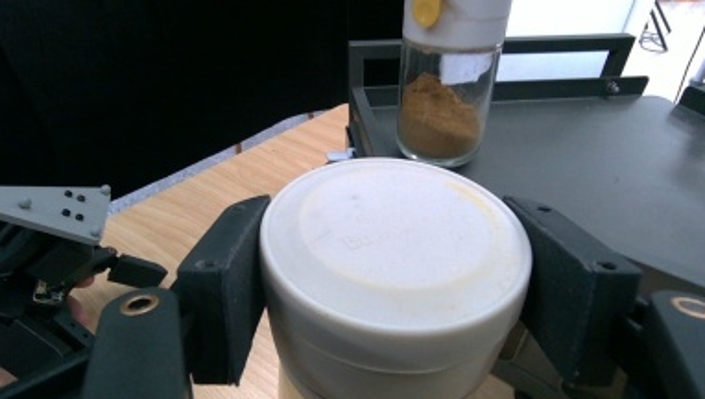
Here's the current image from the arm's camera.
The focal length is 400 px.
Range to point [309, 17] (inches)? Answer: 53.7
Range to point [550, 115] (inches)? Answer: 12.9
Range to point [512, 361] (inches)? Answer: 9.2
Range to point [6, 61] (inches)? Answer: 33.5
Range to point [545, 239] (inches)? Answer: 3.2
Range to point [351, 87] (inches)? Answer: 12.8
